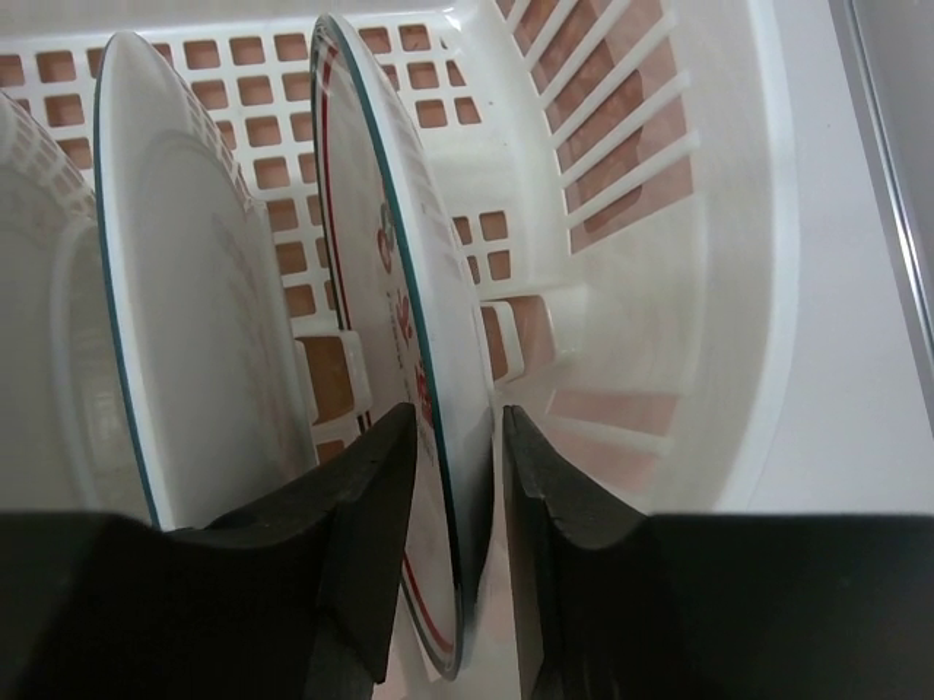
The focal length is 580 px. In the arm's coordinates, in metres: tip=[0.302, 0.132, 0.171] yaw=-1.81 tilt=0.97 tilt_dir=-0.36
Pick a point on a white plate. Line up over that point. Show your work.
White plate: pixel (206, 350)
Going straight down, the gripper lands at: (457, 419)
Offset right in the image ≈ -0.053 m
Offset up in the image ≈ 0.014 m
Image right, in the arm's axes = (cos(yaw), sin(yaw)) = (cos(-1.81), sin(-1.81)) = (-0.237, -0.972)
Image up, in the arm's axes = (-sin(yaw), cos(yaw)) = (0.972, -0.237)
Move = offset right × image right + offset up × image up = -0.053 × (-0.237, -0.972) + 0.014 × (0.972, -0.237) = (0.026, 0.048) m
New position = tip + move = (0.302, 0.132) + (0.026, 0.048) = (0.328, 0.180) m
Distance to move = √(0.026² + 0.048²) = 0.055 m
Lined up before moving (within 0.02 m)? 0.055 ≥ 0.02, so no
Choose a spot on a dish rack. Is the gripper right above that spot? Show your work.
Dish rack: pixel (615, 142)
Going straight down, the gripper lands at: (457, 419)
Offset right in the image ≈ 0.078 m
Offset up in the image ≈ 0.117 m
Image right, in the arm's axes = (cos(yaw), sin(yaw)) = (cos(-1.81), sin(-1.81)) = (-0.237, -0.972)
Image up, in the arm's axes = (-sin(yaw), cos(yaw)) = (0.972, -0.237)
Move = offset right × image right + offset up × image up = 0.078 × (-0.237, -0.972) + 0.117 × (0.972, -0.237) = (0.095, -0.104) m
New position = tip + move = (0.302, 0.132) + (0.095, -0.104) = (0.397, 0.028) m
Distance to move = √(0.095² + (-0.104)²) = 0.141 m
Lined up (within 0.02 m)? 0.141 ≥ 0.02, so no
